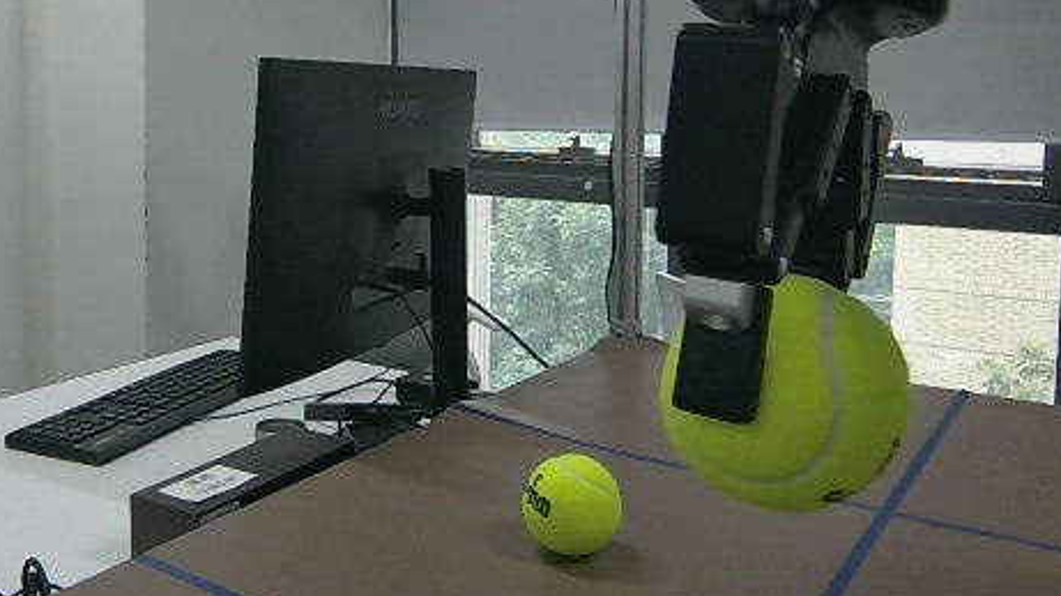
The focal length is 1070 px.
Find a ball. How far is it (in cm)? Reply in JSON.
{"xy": [829, 429], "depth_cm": 31.3}
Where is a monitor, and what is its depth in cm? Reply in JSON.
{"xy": [357, 235], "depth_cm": 114.3}
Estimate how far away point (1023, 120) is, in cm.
220.0
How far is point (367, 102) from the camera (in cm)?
113.4
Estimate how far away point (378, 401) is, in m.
1.369
